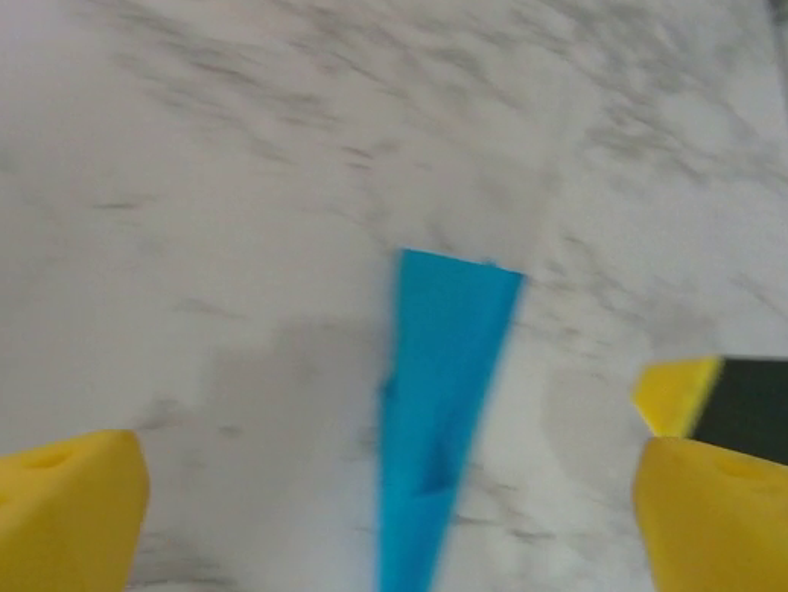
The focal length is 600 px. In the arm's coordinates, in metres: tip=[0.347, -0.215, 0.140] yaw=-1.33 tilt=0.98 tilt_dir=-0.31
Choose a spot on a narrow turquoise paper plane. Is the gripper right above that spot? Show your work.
Narrow turquoise paper plane: pixel (455, 305)
Spot straight below the gripper: (150, 452)
Gap right in the picture ≈ 0.131 m
Gap up in the picture ≈ 0.068 m
Picture right, in the arm's axes = (cos(yaw), sin(yaw)) = (cos(-1.33), sin(-1.33)) = (0.238, -0.971)
Picture up, in the arm's axes = (-sin(yaw), cos(yaw)) = (0.971, 0.238)
Move = gap right · picture right + gap up · picture up = 0.131 · (0.238, -0.971) + 0.068 · (0.971, 0.238) = (0.097, -0.111) m
Target = tip + move = (0.347, -0.215) + (0.097, -0.111) = (0.444, -0.326) m
Length of the move = √(0.097² + (-0.111)²) = 0.147 m
Lined up (within 0.02 m)? 0.147 ≥ 0.02, so no
